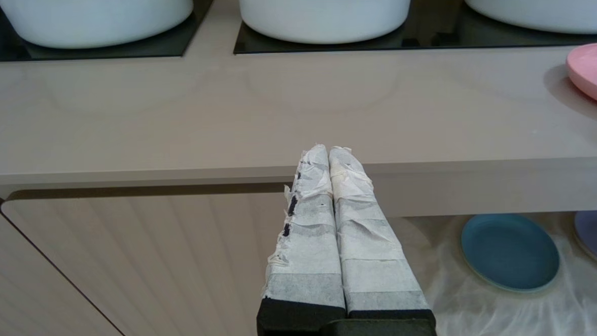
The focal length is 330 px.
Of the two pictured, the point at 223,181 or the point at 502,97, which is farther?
the point at 502,97

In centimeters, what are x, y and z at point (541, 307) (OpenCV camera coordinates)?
(49.4, 28.4, 65.3)

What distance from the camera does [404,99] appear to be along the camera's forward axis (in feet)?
1.413

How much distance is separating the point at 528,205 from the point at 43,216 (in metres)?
0.574

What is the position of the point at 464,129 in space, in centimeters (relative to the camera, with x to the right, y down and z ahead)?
(19.1, -4.4, 37.9)

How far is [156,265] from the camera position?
17.34 inches

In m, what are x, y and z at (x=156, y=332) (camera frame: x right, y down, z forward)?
(-0.260, 0.302, 0.596)

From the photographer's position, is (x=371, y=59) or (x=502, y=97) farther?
(x=371, y=59)

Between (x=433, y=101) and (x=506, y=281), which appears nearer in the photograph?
(x=433, y=101)

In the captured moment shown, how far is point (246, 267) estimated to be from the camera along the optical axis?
448 mm

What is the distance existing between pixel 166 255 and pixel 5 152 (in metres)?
0.211

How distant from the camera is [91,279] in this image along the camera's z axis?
0.462 metres

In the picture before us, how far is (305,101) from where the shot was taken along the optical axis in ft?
1.410

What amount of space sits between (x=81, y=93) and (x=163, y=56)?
5.39 inches

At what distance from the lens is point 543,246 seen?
712mm

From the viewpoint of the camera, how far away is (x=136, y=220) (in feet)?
1.241

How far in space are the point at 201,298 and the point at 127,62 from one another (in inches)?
15.23

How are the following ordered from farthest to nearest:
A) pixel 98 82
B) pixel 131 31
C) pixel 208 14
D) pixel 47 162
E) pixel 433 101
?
pixel 208 14
pixel 131 31
pixel 98 82
pixel 433 101
pixel 47 162

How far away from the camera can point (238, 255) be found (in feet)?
1.407

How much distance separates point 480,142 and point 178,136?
337 millimetres

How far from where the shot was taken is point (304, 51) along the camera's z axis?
0.543 metres

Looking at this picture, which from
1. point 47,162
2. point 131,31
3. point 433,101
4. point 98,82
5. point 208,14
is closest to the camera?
point 47,162

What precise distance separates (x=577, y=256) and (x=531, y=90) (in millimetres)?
492
